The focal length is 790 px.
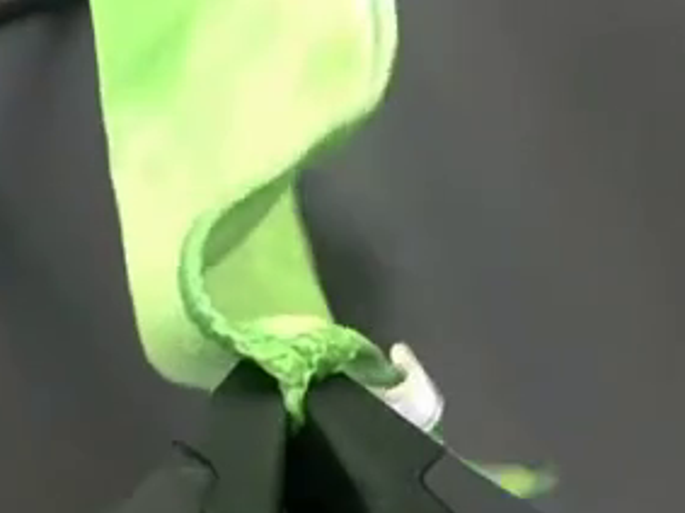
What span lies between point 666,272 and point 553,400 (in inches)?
3.93

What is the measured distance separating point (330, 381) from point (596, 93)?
491 millimetres

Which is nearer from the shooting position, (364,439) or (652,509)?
(364,439)

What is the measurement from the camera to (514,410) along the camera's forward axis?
0.429 meters

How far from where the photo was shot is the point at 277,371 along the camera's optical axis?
94 mm

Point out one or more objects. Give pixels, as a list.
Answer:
- towel [223, 68]

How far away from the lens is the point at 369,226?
1.659 ft

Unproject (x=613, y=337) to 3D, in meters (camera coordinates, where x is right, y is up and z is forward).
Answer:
(0.140, -0.043, 0.444)

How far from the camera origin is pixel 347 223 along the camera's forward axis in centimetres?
50.9

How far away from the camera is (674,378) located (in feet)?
1.404

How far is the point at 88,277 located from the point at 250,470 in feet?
1.552

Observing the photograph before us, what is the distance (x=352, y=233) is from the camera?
0.504 meters

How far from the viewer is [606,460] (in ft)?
1.342

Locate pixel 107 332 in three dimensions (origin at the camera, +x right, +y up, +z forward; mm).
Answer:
(-151, -49, 486)

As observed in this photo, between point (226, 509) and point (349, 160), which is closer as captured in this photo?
point (226, 509)

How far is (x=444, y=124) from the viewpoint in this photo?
0.543 m

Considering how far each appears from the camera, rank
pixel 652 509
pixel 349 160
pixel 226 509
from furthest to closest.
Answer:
pixel 349 160
pixel 652 509
pixel 226 509

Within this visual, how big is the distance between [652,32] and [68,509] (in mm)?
483
